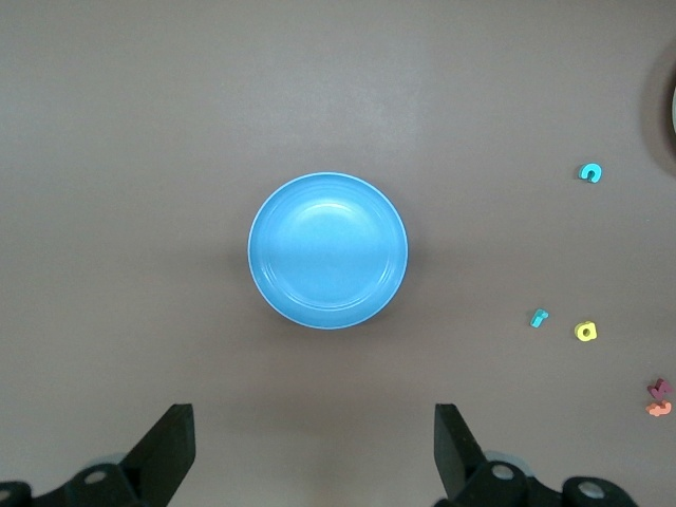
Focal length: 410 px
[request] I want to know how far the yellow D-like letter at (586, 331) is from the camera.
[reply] Close to 55.5 cm.
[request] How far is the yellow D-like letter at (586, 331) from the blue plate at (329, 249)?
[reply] I get 37.0 cm.
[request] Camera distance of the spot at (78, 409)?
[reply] Maybe 57.8 cm.
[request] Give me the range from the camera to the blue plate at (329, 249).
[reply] Roughly 52.5 cm from the viewpoint.
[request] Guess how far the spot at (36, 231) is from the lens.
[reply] That's 52.5 cm.
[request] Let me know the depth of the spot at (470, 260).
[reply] Depth: 53.6 cm.
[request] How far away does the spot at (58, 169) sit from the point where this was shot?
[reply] The spot at (58, 169) sits about 50.9 cm away.
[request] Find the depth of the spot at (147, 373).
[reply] I'd say 56.7 cm.
